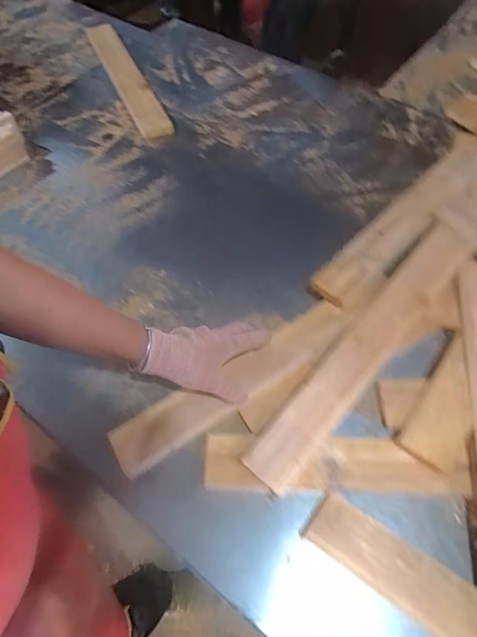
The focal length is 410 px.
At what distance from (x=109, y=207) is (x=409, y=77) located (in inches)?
31.33

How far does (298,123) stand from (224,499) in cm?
80.5

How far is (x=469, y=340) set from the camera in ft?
1.989

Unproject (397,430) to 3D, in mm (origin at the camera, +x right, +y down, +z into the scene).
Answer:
(218, 153, 567)

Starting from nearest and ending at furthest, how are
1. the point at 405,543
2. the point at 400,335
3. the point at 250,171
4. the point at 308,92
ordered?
the point at 405,543 < the point at 400,335 < the point at 250,171 < the point at 308,92

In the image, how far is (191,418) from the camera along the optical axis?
1.847 feet

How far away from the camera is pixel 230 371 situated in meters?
0.612

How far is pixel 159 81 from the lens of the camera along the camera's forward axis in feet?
3.540

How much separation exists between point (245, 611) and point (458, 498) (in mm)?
301

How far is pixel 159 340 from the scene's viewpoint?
524mm

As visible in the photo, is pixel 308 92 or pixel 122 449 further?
pixel 308 92

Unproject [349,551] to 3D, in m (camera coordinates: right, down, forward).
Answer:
(0.135, 0.285, 0.504)

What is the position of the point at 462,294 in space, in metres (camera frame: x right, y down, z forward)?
(0.343, -0.037, 0.632)

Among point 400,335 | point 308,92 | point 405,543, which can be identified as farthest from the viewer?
point 308,92

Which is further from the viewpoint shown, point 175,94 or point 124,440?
point 175,94

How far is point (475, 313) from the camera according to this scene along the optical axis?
2.020ft

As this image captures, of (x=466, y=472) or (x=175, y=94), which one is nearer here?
(x=466, y=472)

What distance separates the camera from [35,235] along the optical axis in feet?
2.666

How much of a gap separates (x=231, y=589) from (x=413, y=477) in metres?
0.267

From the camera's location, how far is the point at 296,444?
0.533 meters

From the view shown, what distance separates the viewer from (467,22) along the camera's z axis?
112.4cm

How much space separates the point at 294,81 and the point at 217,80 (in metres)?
0.198

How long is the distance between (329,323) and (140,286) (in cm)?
33.4
